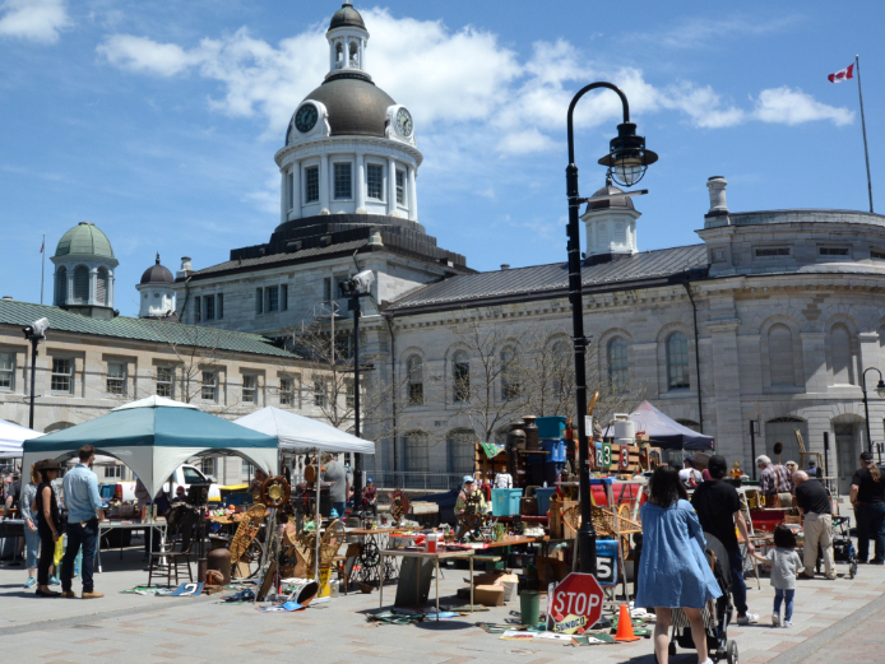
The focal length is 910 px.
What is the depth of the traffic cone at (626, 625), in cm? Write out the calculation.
Endpoints: (621, 604), (635, 640)
True span ≈ 40.7 cm
Apparent span = sqrt((635 - 621)^2 + (640 - 604)^2) = 39 px
Distance from the camera = focal length * true span / apparent span = 910 * 40.7 / 39 = 949.7 cm
